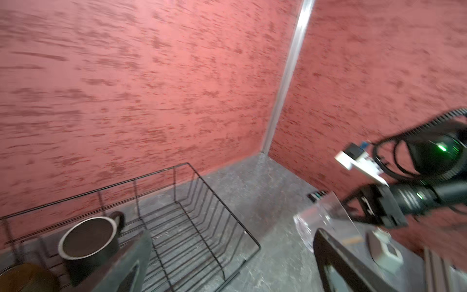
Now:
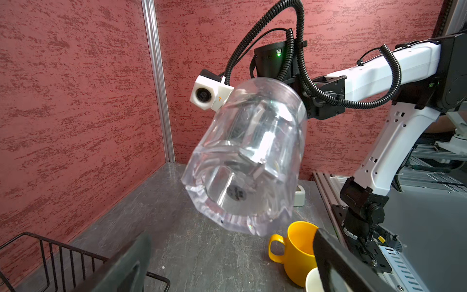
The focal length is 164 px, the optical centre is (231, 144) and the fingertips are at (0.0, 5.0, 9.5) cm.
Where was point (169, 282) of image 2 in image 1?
[259, 247]
